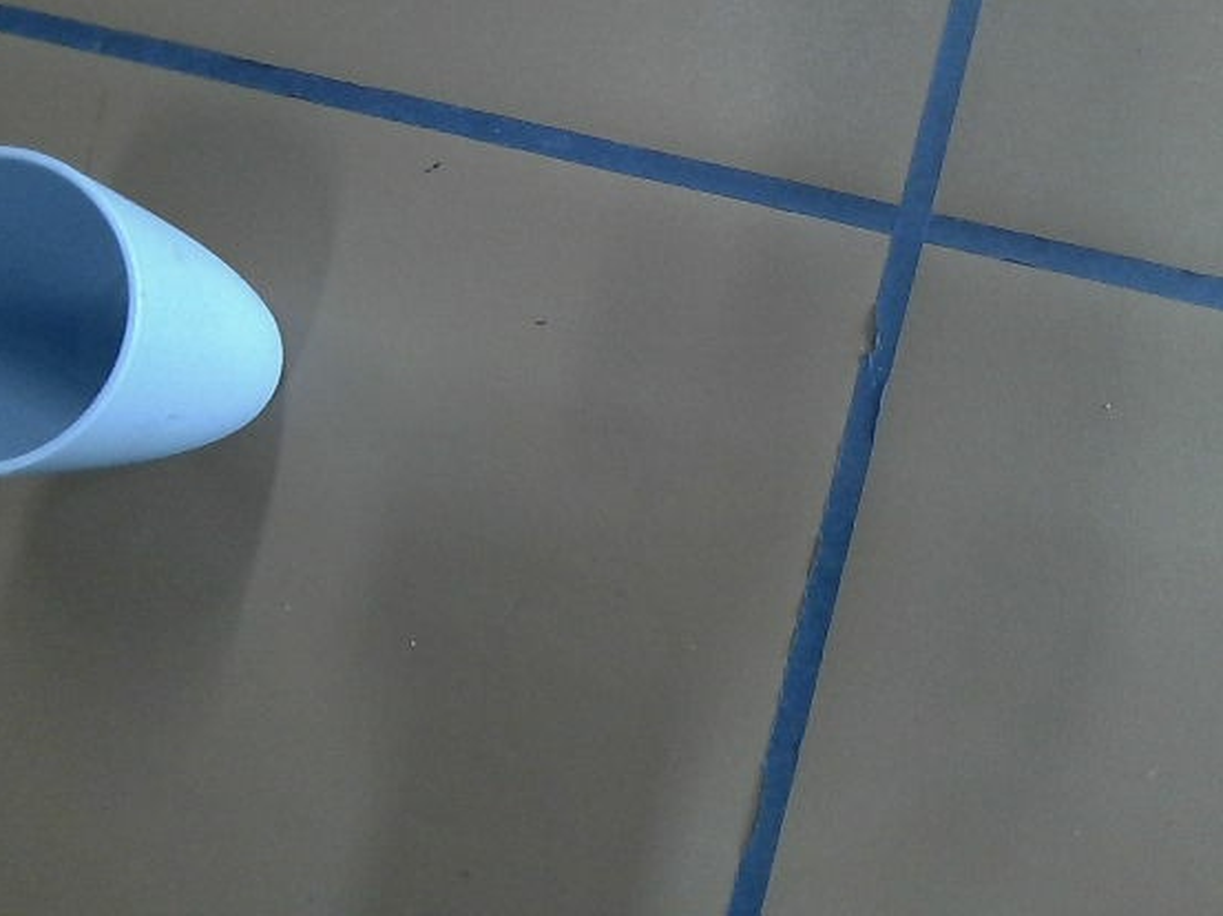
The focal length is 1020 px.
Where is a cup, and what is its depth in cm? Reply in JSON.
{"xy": [80, 363], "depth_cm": 32.1}
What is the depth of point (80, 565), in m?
0.339
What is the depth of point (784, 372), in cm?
32.9
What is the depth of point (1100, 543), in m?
0.318
